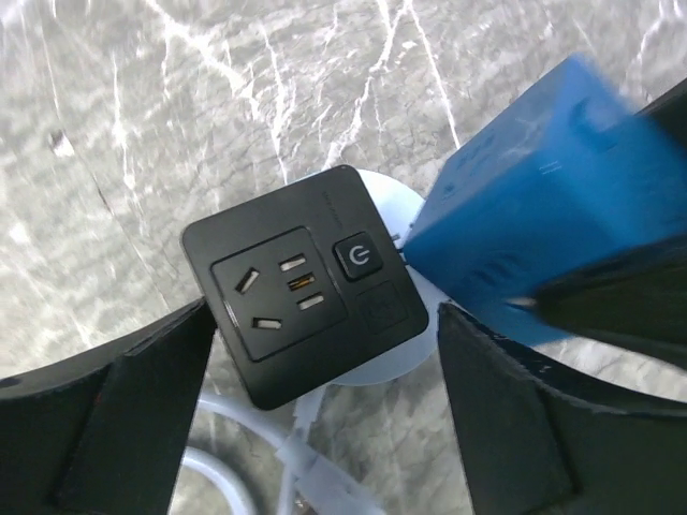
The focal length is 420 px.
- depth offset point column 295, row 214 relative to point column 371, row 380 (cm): -7.2
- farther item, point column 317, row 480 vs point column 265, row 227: point column 317, row 480
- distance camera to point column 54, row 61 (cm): 21.4
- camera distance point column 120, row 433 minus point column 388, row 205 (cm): -11.2
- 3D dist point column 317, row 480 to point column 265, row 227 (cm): 13.1
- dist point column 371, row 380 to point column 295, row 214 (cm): 10.6
